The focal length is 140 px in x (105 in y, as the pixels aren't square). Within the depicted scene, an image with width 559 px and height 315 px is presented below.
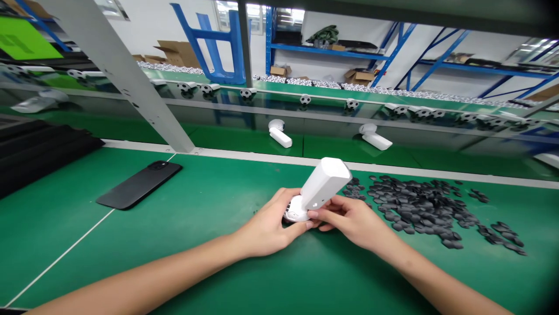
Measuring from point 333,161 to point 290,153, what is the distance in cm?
29.4

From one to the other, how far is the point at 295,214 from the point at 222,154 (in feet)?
0.94

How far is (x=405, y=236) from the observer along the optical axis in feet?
0.91

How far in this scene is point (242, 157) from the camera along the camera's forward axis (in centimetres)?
37.9

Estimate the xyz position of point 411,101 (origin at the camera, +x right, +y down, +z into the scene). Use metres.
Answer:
(1.722, -1.009, 1.814)

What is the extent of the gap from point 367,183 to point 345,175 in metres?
0.28

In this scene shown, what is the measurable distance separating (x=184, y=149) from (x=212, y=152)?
72 millimetres

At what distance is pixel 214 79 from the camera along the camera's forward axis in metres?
0.94

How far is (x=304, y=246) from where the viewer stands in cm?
24.5

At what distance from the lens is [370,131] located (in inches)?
20.62

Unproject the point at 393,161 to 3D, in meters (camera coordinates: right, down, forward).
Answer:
(0.384, 0.013, 0.474)

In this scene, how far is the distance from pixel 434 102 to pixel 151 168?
2894 millimetres

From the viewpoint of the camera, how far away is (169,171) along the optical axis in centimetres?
33.3

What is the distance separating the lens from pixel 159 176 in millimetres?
319

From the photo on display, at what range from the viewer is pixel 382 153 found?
0.53m

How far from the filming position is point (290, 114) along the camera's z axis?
2.721 feet

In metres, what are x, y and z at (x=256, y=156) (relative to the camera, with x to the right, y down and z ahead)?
(-0.075, -0.008, 0.382)
